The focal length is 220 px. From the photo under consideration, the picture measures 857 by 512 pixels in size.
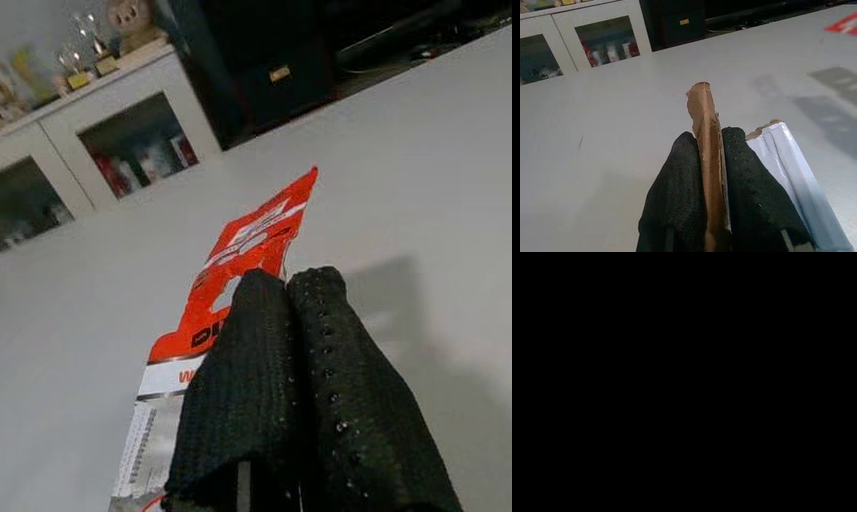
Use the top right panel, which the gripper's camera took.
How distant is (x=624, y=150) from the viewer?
250mm

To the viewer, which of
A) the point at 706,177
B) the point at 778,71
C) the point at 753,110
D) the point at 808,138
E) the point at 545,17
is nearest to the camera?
the point at 706,177

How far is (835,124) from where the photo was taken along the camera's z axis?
0.227 meters

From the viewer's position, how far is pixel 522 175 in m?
0.241

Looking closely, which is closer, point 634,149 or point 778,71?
point 634,149

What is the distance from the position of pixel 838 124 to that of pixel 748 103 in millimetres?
107

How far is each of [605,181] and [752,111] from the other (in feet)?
0.624

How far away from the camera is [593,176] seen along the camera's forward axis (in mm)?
221

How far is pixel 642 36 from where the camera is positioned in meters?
1.011

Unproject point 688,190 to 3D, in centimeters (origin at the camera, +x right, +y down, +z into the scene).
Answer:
(-0.1, 1.9, 6.1)

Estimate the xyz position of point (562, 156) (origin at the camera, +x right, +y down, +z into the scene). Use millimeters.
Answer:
(-158, 37, 261)

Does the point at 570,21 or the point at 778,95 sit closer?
the point at 778,95

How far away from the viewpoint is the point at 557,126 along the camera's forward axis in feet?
1.088

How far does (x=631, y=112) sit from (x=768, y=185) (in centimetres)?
29.8

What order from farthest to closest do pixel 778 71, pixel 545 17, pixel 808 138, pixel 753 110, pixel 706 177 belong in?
pixel 545 17 > pixel 778 71 > pixel 753 110 > pixel 808 138 > pixel 706 177

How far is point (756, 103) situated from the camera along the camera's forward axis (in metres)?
0.291

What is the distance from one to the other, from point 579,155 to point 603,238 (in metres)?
0.127

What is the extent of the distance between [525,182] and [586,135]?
8.8cm

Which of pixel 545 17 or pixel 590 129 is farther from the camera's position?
pixel 545 17

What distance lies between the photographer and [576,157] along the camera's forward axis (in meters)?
0.254

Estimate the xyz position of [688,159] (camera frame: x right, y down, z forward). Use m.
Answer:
(-0.001, 0.011, 0.071)

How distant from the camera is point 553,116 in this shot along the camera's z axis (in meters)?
0.371

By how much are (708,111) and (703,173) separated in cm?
2.4
